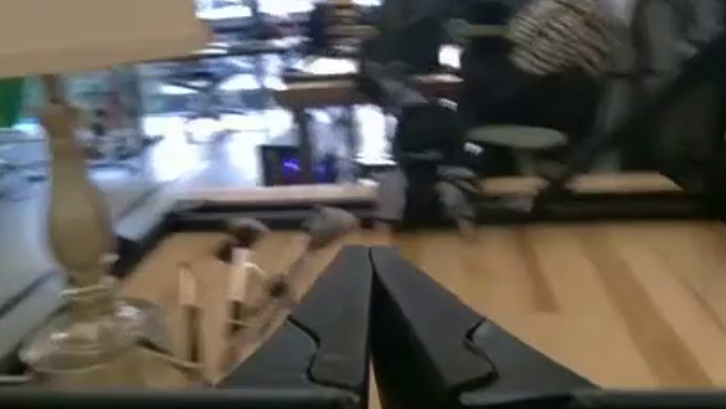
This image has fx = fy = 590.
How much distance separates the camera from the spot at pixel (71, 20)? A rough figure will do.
Approx. 0.3m
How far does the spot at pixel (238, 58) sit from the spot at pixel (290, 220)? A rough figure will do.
Approx. 4.1m
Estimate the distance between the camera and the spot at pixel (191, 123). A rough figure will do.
Approx. 4.8m
